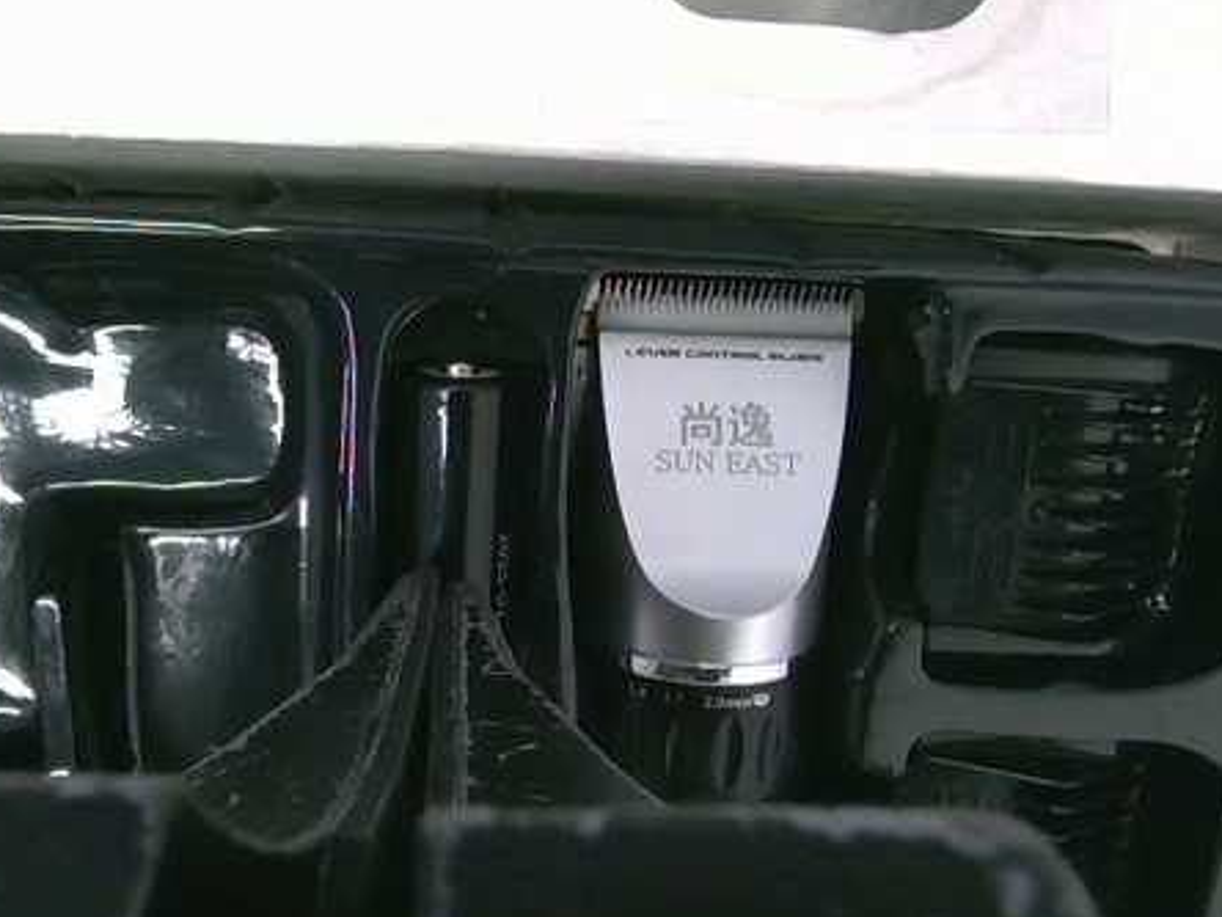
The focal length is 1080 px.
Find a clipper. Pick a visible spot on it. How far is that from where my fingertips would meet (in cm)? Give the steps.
Where the fingertips would meet: pixel (443, 603), depth ≈ 14.9 cm
Clipper: pixel (725, 373), depth ≈ 15.9 cm
Forward = object depth − fingertip depth = 15.9 − 14.9 = 1.0 cm
Right of the fingertips ≈ 4.1 cm
Down from the fingertips ≈ -3.3 cm
Total distance = √(forward² + right² + down²) = √(1.0² + 4.1² + (-3.3)²) = 5.4 cm
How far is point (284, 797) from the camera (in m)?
0.076
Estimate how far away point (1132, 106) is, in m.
0.135
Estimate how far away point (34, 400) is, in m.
0.181
